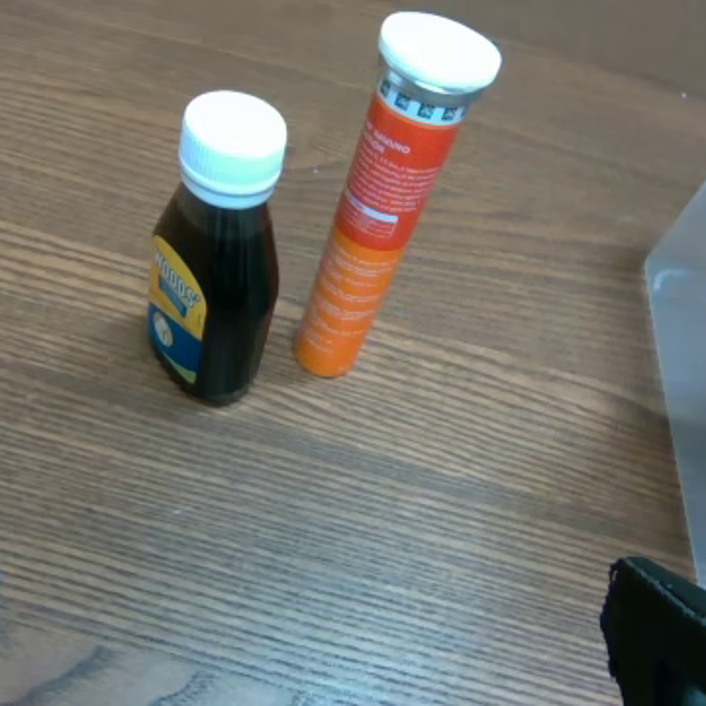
The real width of the white cap at <232, 144> is roughly 2.8 cm.
Of the white cap at <232, 144> and the dark bottle at <214, 263>, the camera is farther from the dark bottle.
The dark bottle at <214, 263> is roughly 4.0 cm across.
The dark bottle at <214, 263> and the white cap at <232, 144> sit about 4.0 cm from each other.
